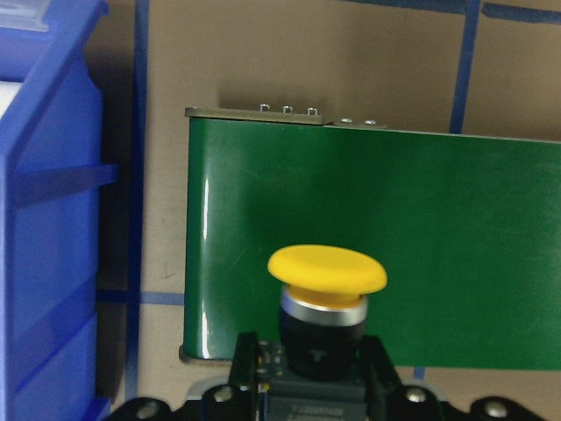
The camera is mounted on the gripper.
The yellow button @ [325, 268] appears at a camera distance of 0.136 m.
The distance from the camera to the spot at [338, 34] is 0.299 m.
Of the spot at [294, 188] and the spot at [313, 401], the one nearer the lens is the spot at [313, 401].
The spot at [134, 183] sits 0.311 m from the camera.
The range offset of the spot at [188, 387] beyond the spot at [97, 151] is 0.047 m.
In the real scene, the yellow button @ [325, 268] and the spot at [294, 188] are separated by 0.116 m, point to point.
In this image, the depth of the spot at [218, 303] is roughly 0.256 m.
